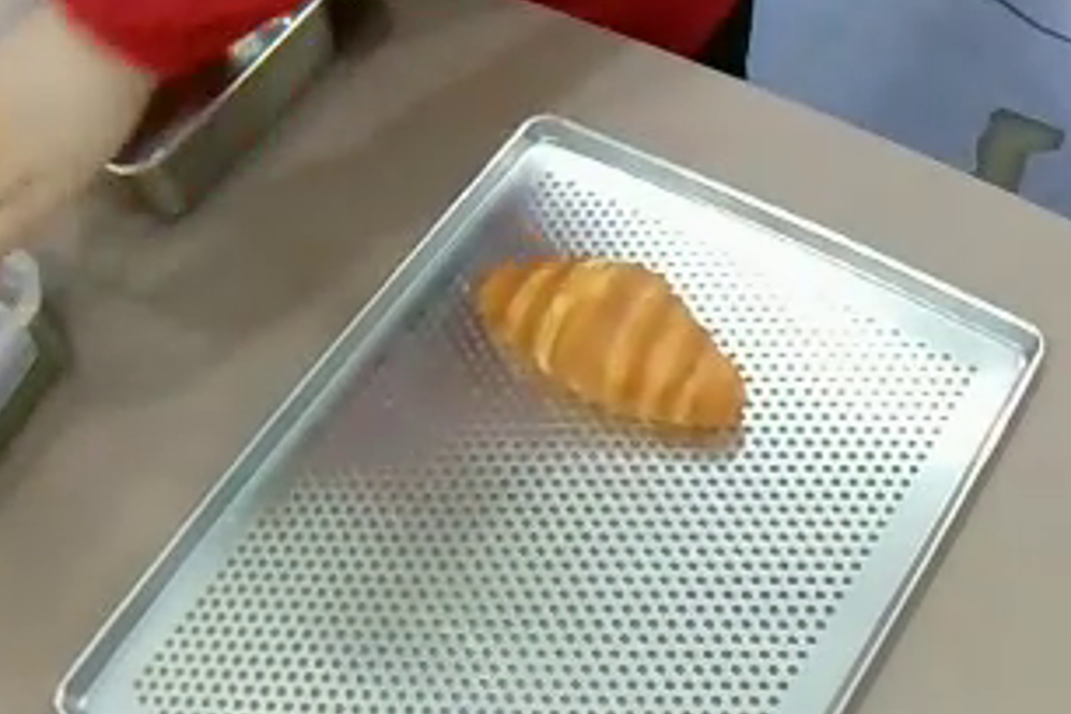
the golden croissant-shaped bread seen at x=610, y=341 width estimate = 0.07m
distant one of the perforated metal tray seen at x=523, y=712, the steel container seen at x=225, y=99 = the steel container
